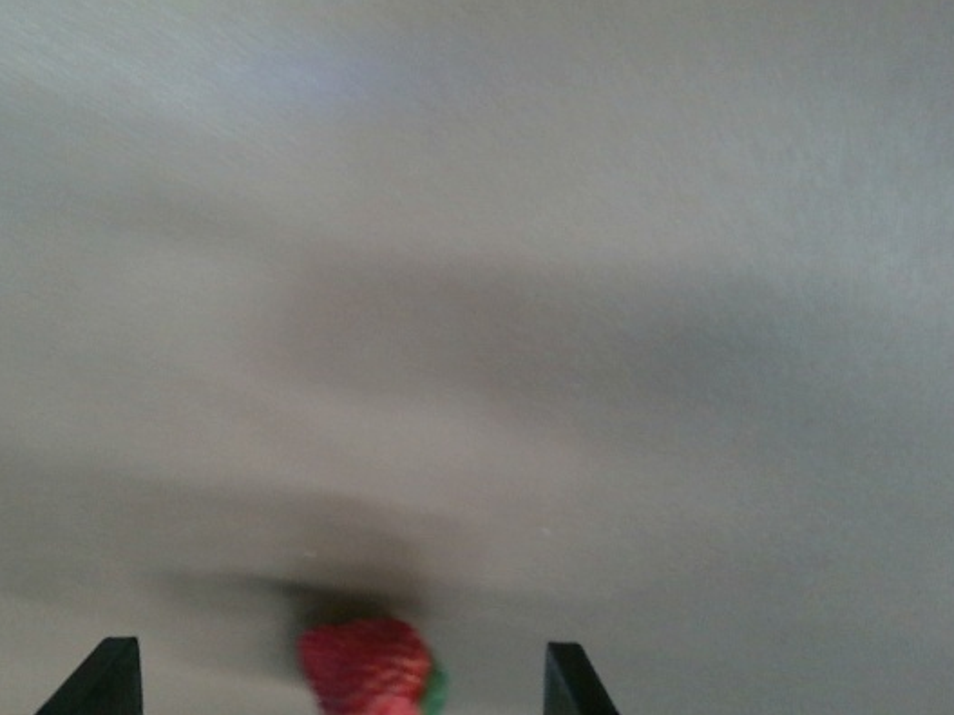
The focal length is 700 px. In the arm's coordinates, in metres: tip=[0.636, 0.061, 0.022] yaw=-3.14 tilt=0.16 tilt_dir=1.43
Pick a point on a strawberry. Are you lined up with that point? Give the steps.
Strawberry: at (377, 679)
Spot straight below the gripper: (354, 611)
Error right in the image ≈ 0.006 m
Error up in the image ≈ -0.009 m
Image right, in the arm's axes = (cos(yaw), sin(yaw)) = (cos(-3.14), sin(-3.14)) = (-1.000, -0.002)
Image up, in the arm's axes = (-sin(yaw), cos(yaw)) = (0.002, -1.000)
Move = error right * image right + error up * image up = 0.006 * (-1.000, -0.002) + (-0.009) * (0.002, -1.000) = (-0.006, 0.009) m
New position = tip + move = (0.636, 0.061) + (-0.006, 0.009) = (0.630, 0.070) m
Length of the move = sqrt((-0.006)^2 + 0.009^2) = 0.011 m
Lined up (within 0.02 m)? 0.011 < 0.02, so yes
